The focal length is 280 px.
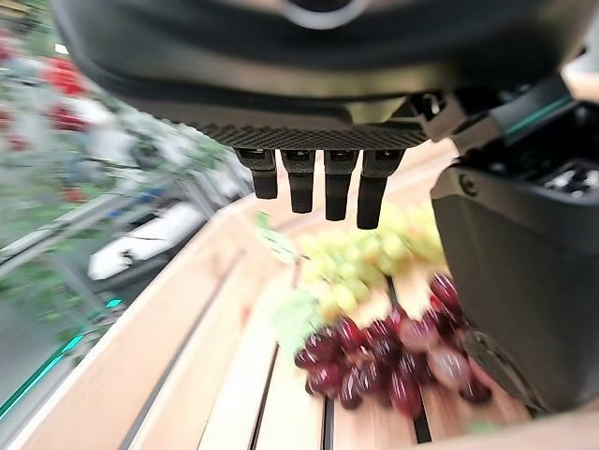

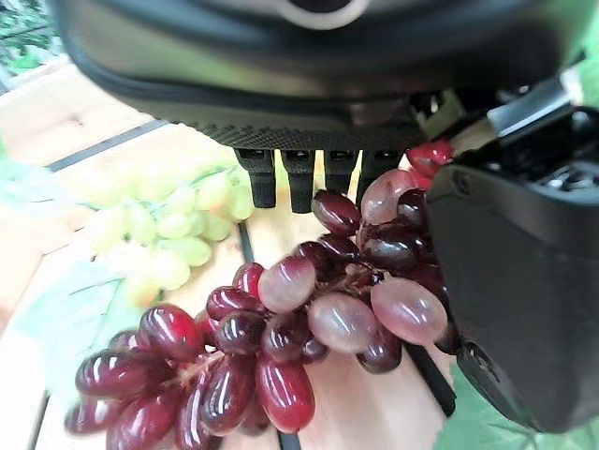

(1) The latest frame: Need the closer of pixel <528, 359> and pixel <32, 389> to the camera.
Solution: pixel <528, 359>
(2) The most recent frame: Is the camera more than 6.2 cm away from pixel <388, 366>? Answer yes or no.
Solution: yes
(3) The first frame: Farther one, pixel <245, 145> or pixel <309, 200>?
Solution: pixel <309, 200>
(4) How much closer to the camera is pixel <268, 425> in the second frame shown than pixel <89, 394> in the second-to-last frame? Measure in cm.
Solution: 7.9
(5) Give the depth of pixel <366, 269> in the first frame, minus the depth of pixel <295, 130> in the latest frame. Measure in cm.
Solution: 24.3
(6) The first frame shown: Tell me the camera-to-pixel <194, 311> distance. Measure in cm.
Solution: 31.8
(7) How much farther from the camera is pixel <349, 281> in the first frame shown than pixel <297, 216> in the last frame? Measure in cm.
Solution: 9.4
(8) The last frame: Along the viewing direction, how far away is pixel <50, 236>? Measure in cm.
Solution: 25.6
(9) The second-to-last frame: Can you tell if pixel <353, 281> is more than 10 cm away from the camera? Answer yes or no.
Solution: yes
